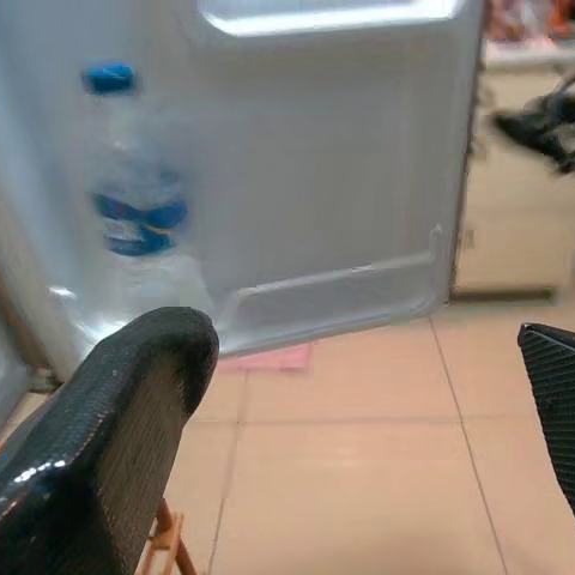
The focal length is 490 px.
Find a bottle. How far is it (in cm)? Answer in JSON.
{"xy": [147, 254], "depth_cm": 33.0}
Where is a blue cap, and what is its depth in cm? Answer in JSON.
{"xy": [115, 77], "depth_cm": 26.1}
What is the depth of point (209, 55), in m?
0.28
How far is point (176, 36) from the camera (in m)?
0.27
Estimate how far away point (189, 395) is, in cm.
9.3
